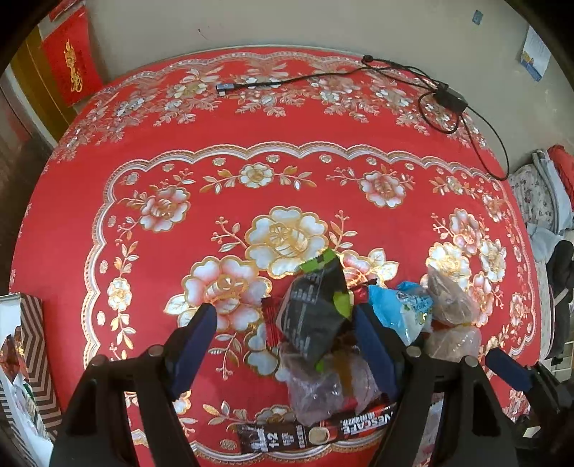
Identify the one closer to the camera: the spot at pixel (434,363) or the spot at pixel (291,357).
the spot at pixel (434,363)
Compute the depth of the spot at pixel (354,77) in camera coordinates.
26 cm
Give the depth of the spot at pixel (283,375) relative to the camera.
13 cm
